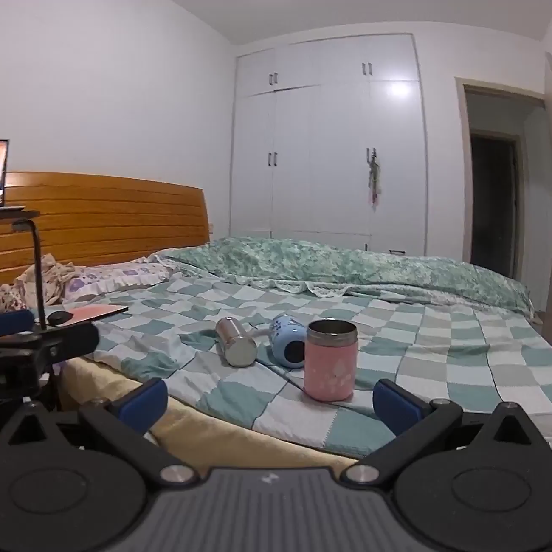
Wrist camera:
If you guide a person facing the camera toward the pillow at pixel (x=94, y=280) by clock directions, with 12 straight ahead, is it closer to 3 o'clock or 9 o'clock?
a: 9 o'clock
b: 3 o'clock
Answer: b
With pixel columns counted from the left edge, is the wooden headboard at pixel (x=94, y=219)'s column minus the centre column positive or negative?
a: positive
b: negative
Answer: b
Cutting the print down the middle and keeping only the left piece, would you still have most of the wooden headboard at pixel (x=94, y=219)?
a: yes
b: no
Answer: a
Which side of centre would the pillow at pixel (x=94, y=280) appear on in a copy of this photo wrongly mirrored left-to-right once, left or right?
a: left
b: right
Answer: b
